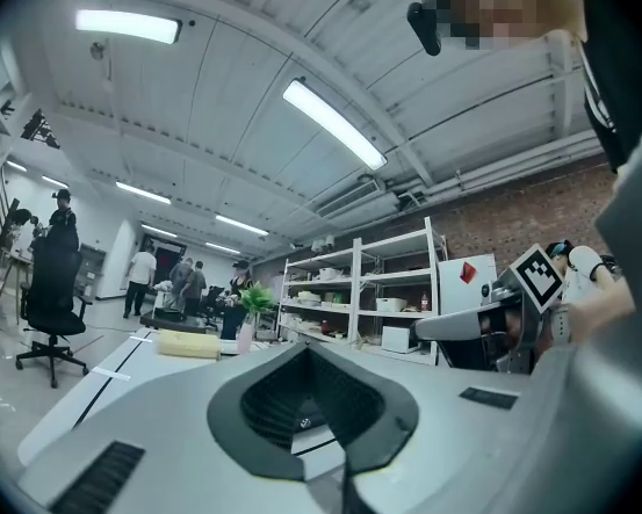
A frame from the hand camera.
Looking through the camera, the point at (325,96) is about 56.2 in away.
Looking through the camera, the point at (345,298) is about 125.9 in away.
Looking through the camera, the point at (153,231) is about 179.2 in away.
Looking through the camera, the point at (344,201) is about 112.2 in away.
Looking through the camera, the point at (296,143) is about 81.1 in away.
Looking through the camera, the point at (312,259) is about 128.2 in away.
